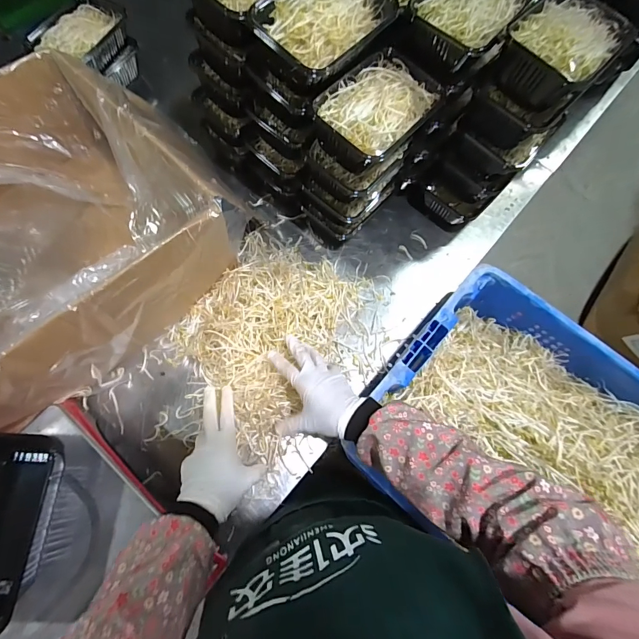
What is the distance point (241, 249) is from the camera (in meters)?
0.669

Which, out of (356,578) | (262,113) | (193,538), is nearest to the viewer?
(356,578)

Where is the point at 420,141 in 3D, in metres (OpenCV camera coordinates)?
(0.170, -0.302, 0.607)

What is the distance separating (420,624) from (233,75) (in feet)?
2.119

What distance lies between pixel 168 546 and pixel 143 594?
0.040 metres

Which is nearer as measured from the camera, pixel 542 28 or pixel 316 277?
pixel 542 28

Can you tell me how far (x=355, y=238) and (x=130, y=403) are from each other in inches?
19.19

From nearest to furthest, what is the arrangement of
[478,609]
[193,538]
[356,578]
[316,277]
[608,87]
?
[478,609] → [356,578] → [193,538] → [316,277] → [608,87]

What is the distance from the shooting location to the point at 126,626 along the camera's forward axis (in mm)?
321

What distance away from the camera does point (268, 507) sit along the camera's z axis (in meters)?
0.550

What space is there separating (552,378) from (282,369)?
18.85 inches

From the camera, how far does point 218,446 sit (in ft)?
1.590

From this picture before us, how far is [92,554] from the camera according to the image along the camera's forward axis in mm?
428

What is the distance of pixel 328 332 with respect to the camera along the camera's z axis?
63.3 centimetres

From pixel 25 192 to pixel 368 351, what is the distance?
0.668 metres

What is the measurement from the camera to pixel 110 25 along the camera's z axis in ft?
2.147

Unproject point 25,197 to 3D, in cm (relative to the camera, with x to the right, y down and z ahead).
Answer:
(-52.5, -21.8, 61.7)

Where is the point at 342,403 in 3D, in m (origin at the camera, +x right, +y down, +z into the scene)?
(0.029, 0.108, 0.485)

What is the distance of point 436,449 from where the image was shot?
42.3cm

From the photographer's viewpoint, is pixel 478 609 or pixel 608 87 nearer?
pixel 478 609

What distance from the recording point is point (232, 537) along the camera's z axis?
53.7 centimetres

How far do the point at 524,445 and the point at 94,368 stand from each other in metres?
0.650

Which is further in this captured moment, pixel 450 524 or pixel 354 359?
pixel 354 359
